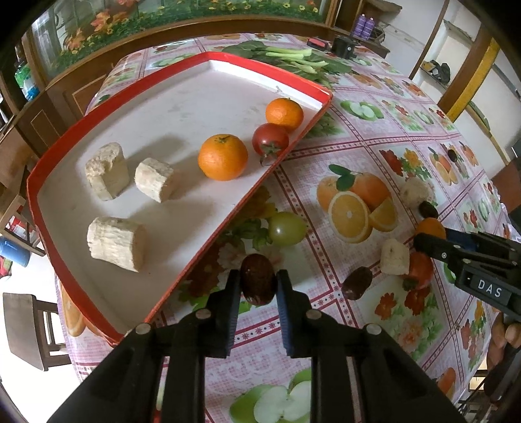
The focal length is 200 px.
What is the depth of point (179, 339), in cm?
6.0
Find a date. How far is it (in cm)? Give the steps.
Pixel: (258, 280)
Edges: (251, 253), (264, 305)
Size in the image = sqrt((264 - 251)^2 + (305 - 253)^2) = 54 px
Real size: about 3.2 cm
Distance = focal length * real size / size in the image = 200 * 3.2 / 54 = 11.9 cm
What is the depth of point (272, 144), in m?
0.138
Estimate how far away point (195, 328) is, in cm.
6.7
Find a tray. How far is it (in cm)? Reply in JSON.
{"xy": [248, 198], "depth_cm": 11.2}
